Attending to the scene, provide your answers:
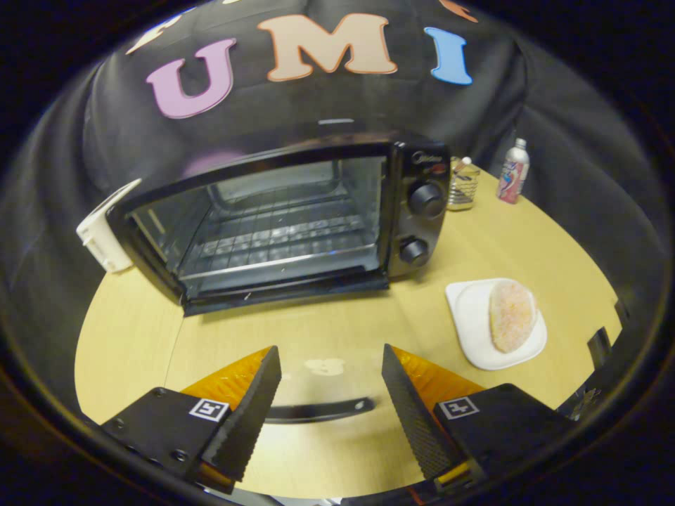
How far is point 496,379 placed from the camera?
169 mm

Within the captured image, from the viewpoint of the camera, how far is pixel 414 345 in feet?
0.73

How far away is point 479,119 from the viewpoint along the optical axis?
0.57 meters

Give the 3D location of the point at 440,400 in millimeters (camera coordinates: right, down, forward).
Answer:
(43, 70, 69)

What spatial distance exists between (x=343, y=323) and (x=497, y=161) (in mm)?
957

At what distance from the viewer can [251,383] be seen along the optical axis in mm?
89

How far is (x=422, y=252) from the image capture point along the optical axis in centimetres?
23.7

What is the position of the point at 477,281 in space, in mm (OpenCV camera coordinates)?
(195, 43, 276)

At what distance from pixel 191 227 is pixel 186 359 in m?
0.21

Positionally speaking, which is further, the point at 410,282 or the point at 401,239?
the point at 410,282

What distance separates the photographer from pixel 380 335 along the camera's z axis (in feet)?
0.78

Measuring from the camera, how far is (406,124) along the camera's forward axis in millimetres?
580

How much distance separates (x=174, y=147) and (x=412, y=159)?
0.69 meters

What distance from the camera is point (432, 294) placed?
0.28 m

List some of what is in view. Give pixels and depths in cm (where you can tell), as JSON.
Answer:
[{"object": "white box", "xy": [103, 238]}, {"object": "toaster oven", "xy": [297, 218]}, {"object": "door handle", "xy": [317, 412], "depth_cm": 16.9}, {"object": "desk", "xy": [121, 336]}, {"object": "bottle", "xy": [512, 171], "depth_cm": 41.2}, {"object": "white plate", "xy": [468, 330], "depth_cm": 22.3}]

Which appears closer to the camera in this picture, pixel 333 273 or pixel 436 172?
pixel 436 172

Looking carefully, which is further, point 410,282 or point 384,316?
point 410,282

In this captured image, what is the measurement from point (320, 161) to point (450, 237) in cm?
29.1
